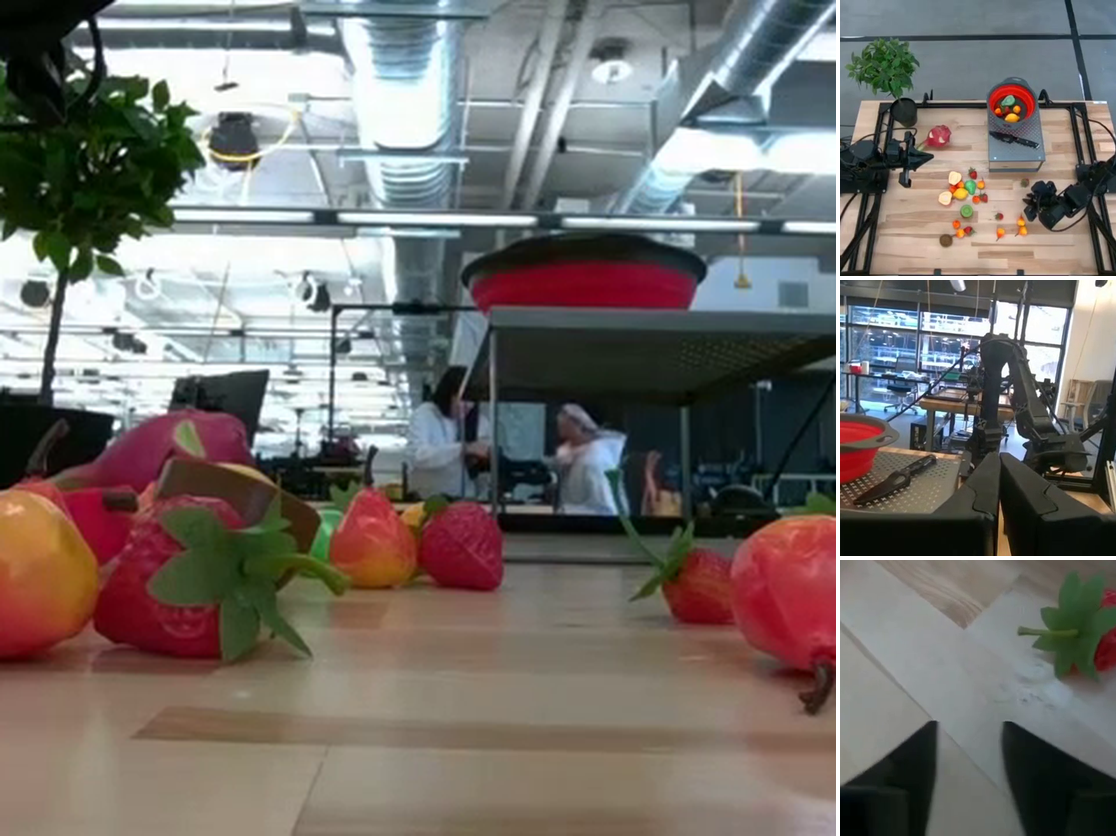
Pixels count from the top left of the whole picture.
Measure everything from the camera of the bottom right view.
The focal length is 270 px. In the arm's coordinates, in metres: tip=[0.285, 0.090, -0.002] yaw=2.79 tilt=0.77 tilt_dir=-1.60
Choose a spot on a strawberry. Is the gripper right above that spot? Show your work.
Strawberry: pixel (1097, 629)
Going straight down, the gripper lands at: (978, 737)
Error right in the image ≈ 0.048 m
Error up in the image ≈ 0.029 m
Image right, in the arm's axes = (cos(yaw), sin(yaw)) = (cos(2.79), sin(2.79)) = (-0.939, 0.344)
Image up, in the arm's axes = (-sin(yaw), cos(yaw)) = (-0.344, -0.939)
Move = error right × image right + error up × image up = 0.048 × (-0.939, 0.344) + 0.029 × (-0.344, -0.939) = (-0.055, -0.011) m
New position = tip + move = (0.285, 0.090) + (-0.055, -0.011) = (0.230, 0.079) m
Distance to move = √((-0.055)² + (-0.011)²) = 0.056 m
Lined up (within 0.02 m)? 0.056 ≥ 0.02, so no
